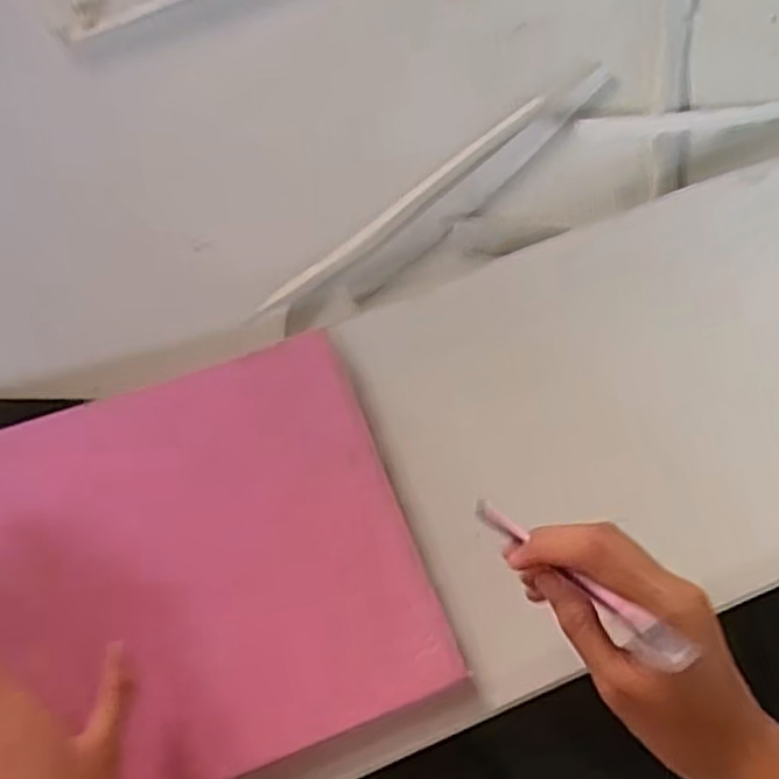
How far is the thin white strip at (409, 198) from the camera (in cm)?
54.6
